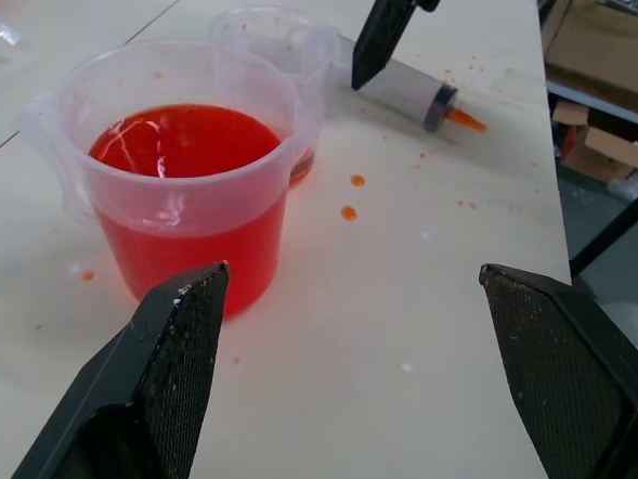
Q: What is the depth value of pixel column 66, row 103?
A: Roughly 169 mm.
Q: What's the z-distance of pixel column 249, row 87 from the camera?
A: About 200 mm from the camera.
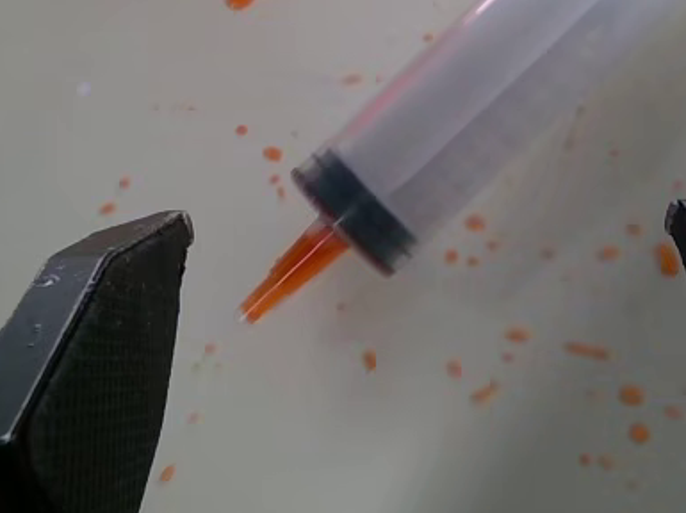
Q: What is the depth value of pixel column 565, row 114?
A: Roughly 185 mm.
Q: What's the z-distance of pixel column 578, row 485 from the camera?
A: About 165 mm from the camera.
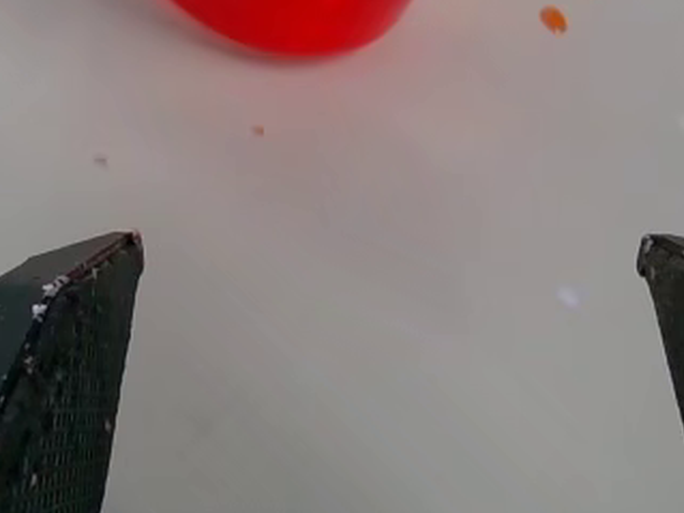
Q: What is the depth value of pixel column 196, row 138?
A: Roughly 196 mm.
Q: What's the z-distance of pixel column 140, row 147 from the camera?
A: About 189 mm from the camera.
